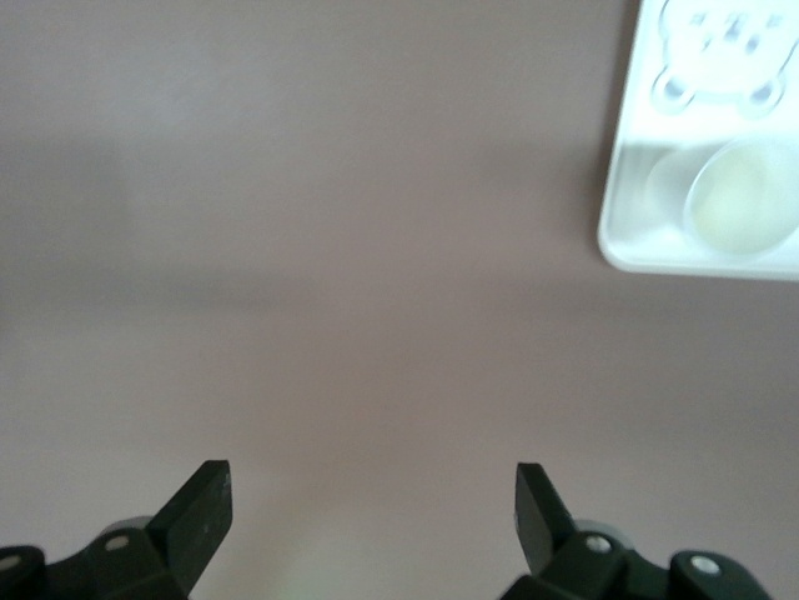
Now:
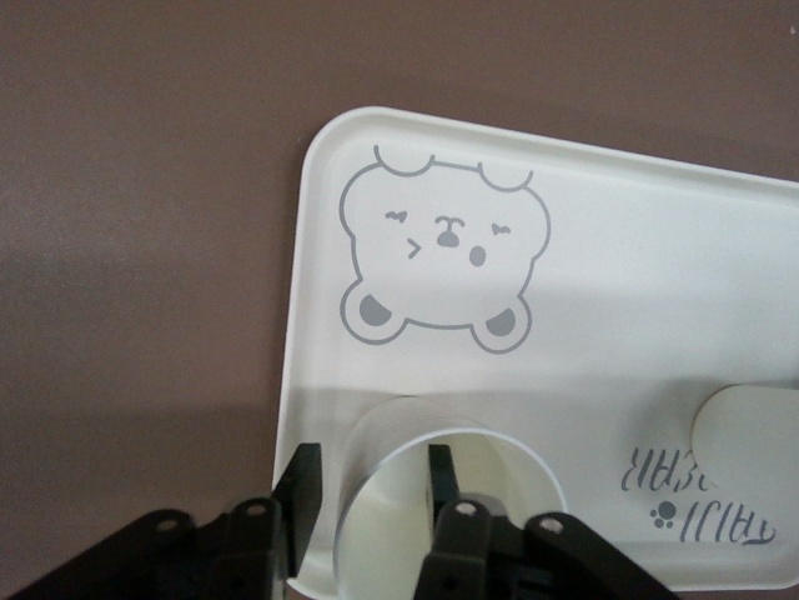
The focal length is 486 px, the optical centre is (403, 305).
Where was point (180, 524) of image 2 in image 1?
on the gripper
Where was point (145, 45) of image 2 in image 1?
out of view
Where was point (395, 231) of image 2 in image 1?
[695, 30]
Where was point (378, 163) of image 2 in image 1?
out of view
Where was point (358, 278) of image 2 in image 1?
[665, 66]
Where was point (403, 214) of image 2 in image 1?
[703, 16]
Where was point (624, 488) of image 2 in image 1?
out of view
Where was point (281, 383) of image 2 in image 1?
[608, 140]
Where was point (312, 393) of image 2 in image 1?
[628, 151]
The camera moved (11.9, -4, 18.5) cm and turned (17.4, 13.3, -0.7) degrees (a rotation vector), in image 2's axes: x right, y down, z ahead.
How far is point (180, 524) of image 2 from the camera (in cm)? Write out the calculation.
Same point in image 1: it moves with the camera, so can't triangulate
Estimated depth ≈ 11.3 cm
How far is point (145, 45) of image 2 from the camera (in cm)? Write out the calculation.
Same point in image 1: out of view, so can't triangulate
Estimated depth ≈ 20.1 cm
